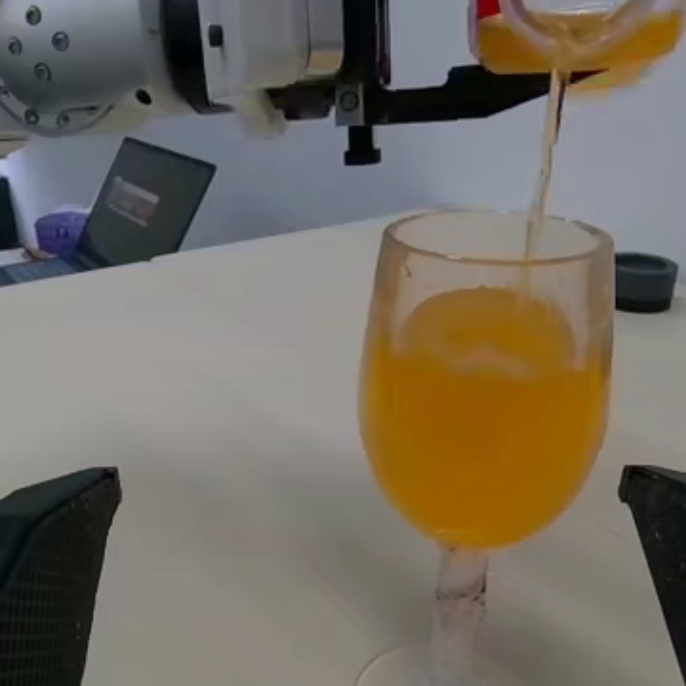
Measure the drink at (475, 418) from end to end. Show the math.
Actual size ≈ 6.8 cm
Opposite edges: (363, 418), (605, 418)
Apparent size = 605 - 363 = 242 px
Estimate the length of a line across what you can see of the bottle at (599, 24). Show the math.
Actual size ≈ 5.3 cm
Opposite edges: (473, 24), (685, 24)
Apparent size = 685 - 473 = 212 px
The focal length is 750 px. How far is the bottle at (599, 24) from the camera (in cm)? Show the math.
Depth = focal length · actual size / apparent size = 750 · 5.3 / 212 = 18.8 cm
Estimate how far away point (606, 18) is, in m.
0.186
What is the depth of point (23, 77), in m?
0.269
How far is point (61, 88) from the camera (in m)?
0.271
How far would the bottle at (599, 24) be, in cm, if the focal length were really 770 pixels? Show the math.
Depth = focal length · actual size / apparent size = 770 · 5.3 / 212 = 19.2 cm
